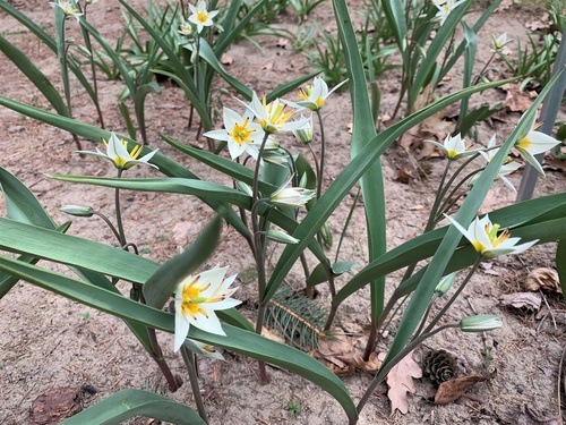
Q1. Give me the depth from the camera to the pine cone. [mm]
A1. About 501 mm.

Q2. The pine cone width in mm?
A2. About 22 mm.

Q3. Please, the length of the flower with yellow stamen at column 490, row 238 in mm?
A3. About 40 mm.

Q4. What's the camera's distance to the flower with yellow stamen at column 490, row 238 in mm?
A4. About 365 mm.

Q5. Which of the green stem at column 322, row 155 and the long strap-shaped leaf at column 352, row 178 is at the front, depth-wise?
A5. The long strap-shaped leaf.

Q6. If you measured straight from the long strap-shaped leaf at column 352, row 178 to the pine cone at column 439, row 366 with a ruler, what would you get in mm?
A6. About 163 mm.

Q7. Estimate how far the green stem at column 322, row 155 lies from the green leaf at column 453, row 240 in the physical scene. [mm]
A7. About 127 mm.

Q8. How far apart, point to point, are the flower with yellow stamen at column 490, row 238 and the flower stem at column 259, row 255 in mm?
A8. About 123 mm.

